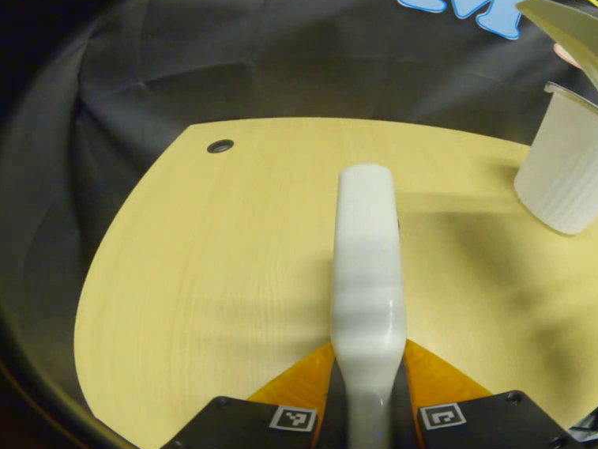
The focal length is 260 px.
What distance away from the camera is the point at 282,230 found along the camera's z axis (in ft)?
1.083

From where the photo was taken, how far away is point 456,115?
52.9 cm

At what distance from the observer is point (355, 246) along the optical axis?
0.416 feet

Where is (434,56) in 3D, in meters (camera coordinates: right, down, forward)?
(0.284, -0.466, 0.413)

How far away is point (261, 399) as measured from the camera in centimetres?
8.2

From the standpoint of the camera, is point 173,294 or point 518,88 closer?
point 173,294

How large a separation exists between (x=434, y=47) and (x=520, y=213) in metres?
0.479

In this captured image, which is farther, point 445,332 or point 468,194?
point 468,194

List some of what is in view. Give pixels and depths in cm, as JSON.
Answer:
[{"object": "bare tabletop", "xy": [216, 270], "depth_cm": 29.3}]

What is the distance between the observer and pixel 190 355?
219 mm

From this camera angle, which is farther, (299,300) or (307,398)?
(299,300)

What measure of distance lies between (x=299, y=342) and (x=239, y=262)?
12.9 cm

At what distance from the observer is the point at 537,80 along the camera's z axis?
0.360 metres

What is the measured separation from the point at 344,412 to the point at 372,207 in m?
0.118

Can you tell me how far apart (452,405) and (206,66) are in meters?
0.717

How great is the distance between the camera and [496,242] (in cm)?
29.1

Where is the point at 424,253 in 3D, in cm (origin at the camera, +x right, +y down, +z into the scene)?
(15.9, 4.3, 29.2)

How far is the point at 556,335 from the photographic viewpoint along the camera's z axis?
0.540ft
